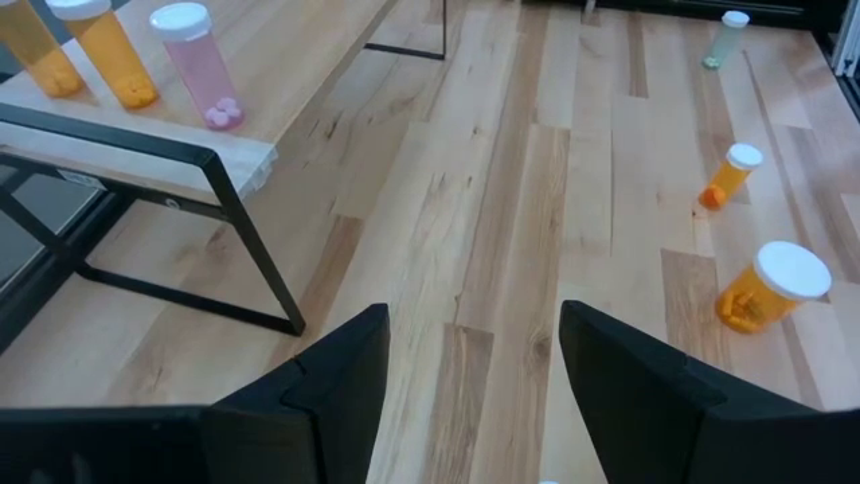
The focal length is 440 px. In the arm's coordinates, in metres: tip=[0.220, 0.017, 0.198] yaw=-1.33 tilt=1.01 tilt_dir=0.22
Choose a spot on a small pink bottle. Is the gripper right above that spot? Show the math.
Small pink bottle: pixel (180, 20)
Spot straight below the gripper: (442, 481)
Offset right in the picture ≈ -0.132 m
Offset up in the picture ≈ 0.160 m
Picture right, in the arm's axes = (cos(yaw), sin(yaw)) = (cos(-1.33), sin(-1.33)) = (0.238, -0.971)
Picture up, in the arm's axes = (-sin(yaw), cos(yaw)) = (0.971, 0.238)
Move = offset right × picture right + offset up × picture up = -0.132 × (0.238, -0.971) + 0.160 × (0.971, 0.238) = (0.124, 0.166) m
Goal = tip + move = (0.220, 0.017) + (0.124, 0.166) = (0.344, 0.183) m
Length of the move = √(0.124² + 0.166²) = 0.207 m
Lined up (within 0.02 m)? 0.207 ≥ 0.02, so no
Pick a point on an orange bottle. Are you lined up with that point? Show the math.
Orange bottle: pixel (745, 156)
Spot straight below the gripper: (442, 481)
Offset right in the picture ≈ 0.260 m
Offset up in the picture ≈ 0.237 m
Picture right, in the arm's axes = (cos(yaw), sin(yaw)) = (cos(-1.33), sin(-1.33)) = (0.238, -0.971)
Picture up, in the arm's axes = (-sin(yaw), cos(yaw)) = (0.971, 0.238)
Move = offset right × picture right + offset up × picture up = 0.260 × (0.238, -0.971) + 0.237 × (0.971, 0.238) = (0.292, -0.196) m
Goal = tip + move = (0.220, 0.017) + (0.292, -0.196) = (0.512, -0.179) m
Length of the move = √(0.292² + (-0.196)²) = 0.352 m
Lined up (within 0.02 m)? 0.352 ≥ 0.02, so no
